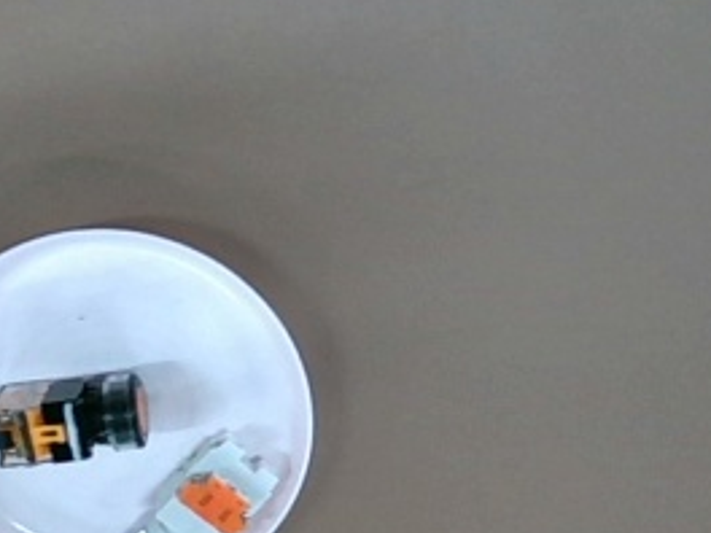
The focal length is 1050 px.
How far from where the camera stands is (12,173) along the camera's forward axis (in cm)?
44.8

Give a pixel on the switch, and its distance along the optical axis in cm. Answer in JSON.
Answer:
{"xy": [63, 415], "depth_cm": 44.1}

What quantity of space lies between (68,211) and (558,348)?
231 mm

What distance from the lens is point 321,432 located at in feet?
1.614

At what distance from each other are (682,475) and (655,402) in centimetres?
4.2

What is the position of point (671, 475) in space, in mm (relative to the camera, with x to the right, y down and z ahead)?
(152, 102, 513)

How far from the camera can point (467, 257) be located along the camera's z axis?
0.476 m

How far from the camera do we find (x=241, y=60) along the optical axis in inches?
17.54

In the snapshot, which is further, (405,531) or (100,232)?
(405,531)

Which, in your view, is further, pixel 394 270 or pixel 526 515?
pixel 526 515

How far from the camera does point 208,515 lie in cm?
46.7

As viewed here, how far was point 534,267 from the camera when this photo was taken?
48.0 centimetres

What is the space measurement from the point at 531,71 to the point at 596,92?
1.15 inches

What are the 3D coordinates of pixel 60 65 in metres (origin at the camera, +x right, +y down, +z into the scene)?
(-0.124, -0.084, 0.439)

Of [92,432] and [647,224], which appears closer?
[92,432]

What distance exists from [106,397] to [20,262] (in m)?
0.070

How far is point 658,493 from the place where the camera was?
515 mm

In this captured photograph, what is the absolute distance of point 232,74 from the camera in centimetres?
44.6
